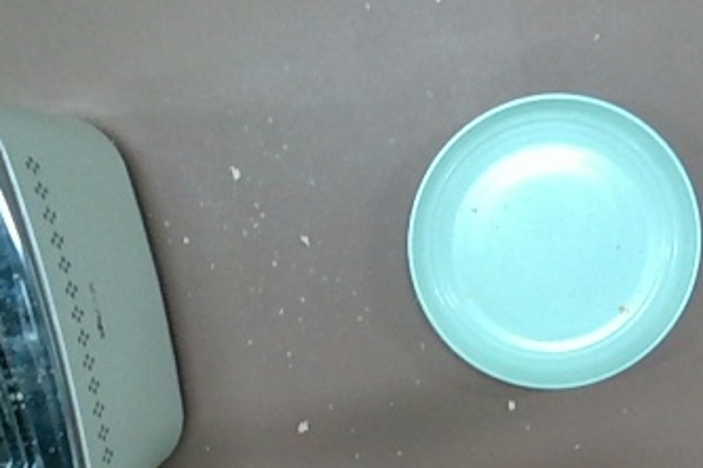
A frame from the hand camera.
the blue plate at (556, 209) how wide 0.198 metres
